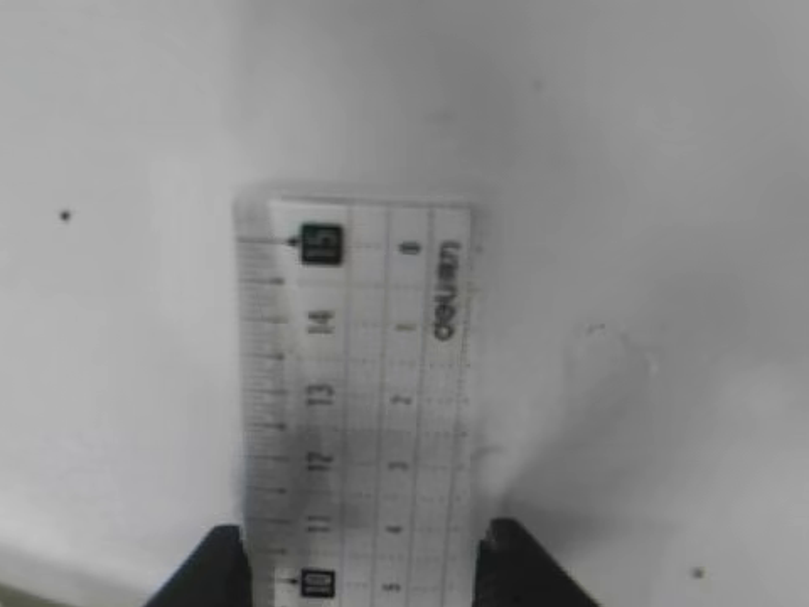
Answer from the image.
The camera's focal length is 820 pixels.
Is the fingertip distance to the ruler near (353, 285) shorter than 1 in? no
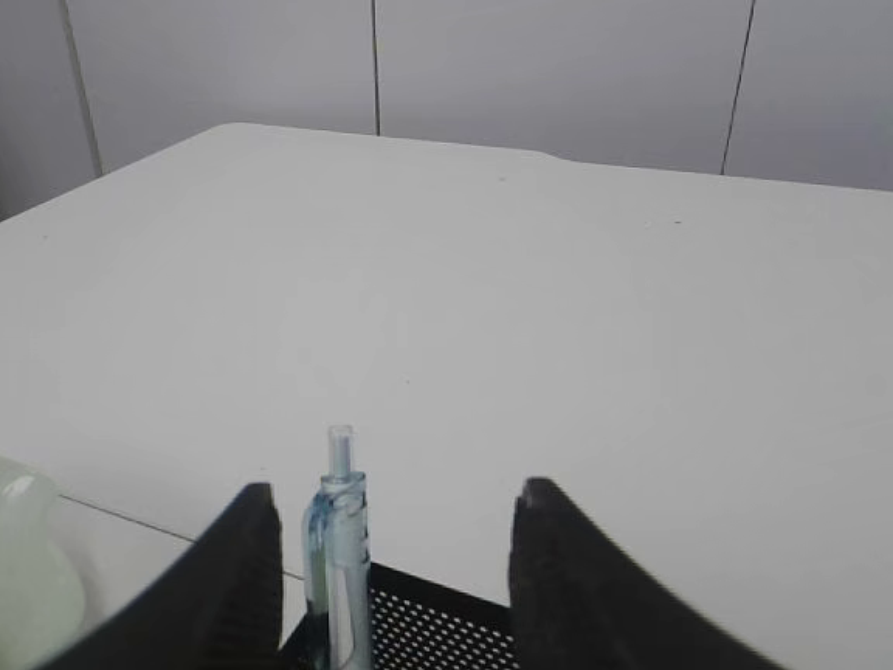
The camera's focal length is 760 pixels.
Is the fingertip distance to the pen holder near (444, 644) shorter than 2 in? no
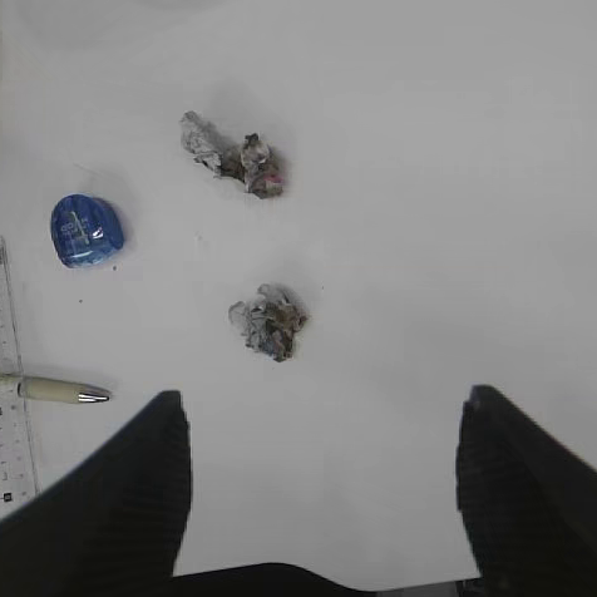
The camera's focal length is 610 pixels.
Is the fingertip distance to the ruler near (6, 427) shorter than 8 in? no
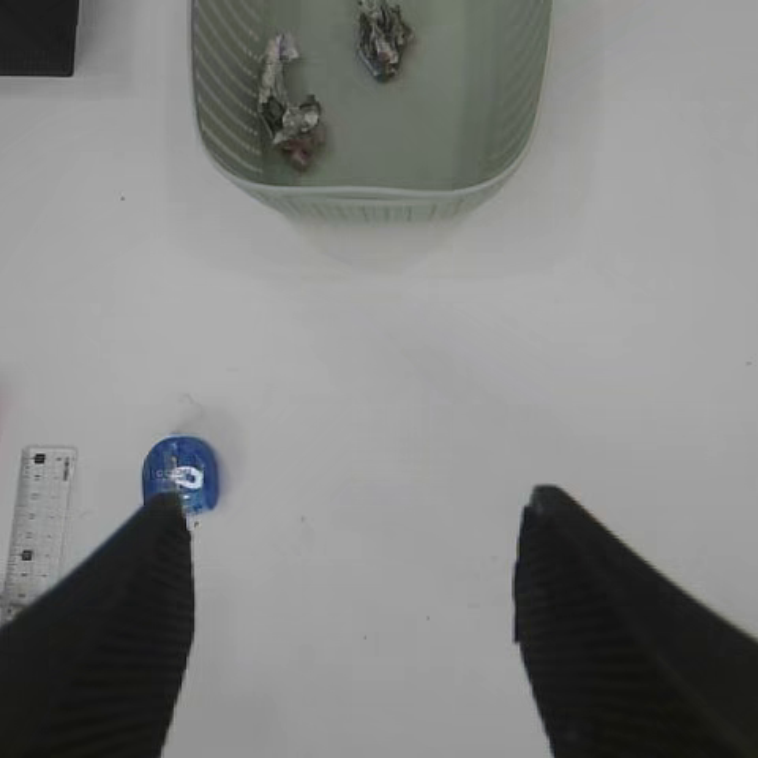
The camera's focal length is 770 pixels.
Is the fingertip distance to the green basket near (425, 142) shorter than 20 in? yes
